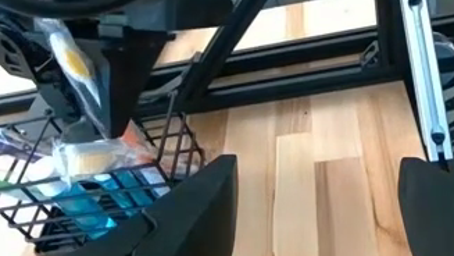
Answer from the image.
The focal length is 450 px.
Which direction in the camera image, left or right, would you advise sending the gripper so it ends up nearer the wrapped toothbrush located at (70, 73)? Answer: Left.
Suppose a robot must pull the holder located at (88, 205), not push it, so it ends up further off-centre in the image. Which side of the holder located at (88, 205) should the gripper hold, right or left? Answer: Left.
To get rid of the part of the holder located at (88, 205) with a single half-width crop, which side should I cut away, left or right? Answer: Left.
